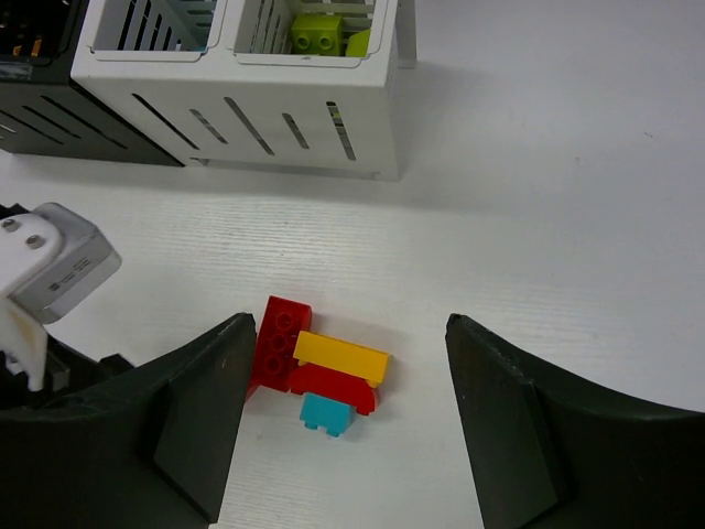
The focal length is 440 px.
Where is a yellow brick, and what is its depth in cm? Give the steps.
Position in the image: (364, 363)
Edges: (296, 346), (384, 371)
Apparent size = √((384 - 296)² + (371 - 346)²) = 91 px
Real size ≈ 6.2 cm
Distance from the camera = focal length · real size / apparent size = 440 · 6.2 / 91 = 30.0 cm
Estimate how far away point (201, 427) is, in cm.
10.0
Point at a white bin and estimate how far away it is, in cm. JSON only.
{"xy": [202, 74], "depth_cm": 23.5}
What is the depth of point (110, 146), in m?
0.35
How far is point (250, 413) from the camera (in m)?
0.33
